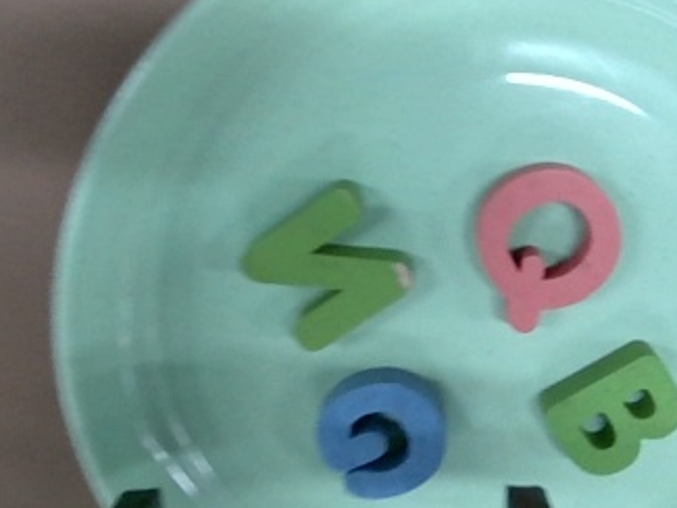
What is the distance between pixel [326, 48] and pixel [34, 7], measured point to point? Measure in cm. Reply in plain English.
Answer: Measured point to point, pixel [326, 48] and pixel [34, 7] are 6.7 centimeters apart.
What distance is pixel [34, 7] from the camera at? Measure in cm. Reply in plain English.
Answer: The distance from the camera to pixel [34, 7] is 18.2 centimeters.
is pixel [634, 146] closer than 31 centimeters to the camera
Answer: yes
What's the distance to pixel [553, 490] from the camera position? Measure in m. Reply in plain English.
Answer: The distance from the camera to pixel [553, 490] is 0.201 meters.
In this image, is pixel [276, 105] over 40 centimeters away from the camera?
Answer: no
